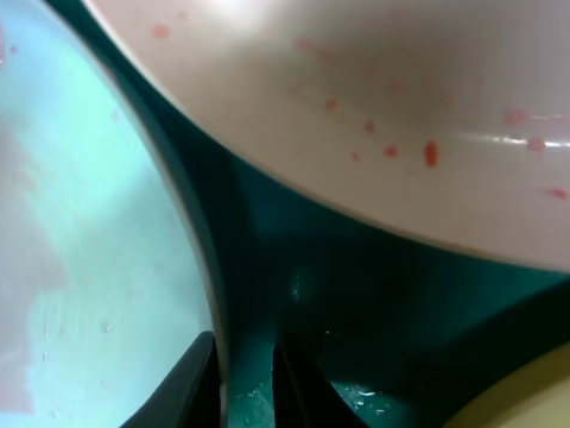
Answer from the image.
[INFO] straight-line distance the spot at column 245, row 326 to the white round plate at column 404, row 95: 6 cm
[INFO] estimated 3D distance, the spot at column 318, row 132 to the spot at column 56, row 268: 9 cm
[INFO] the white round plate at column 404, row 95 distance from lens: 7 cm
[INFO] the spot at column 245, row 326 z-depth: 10 cm
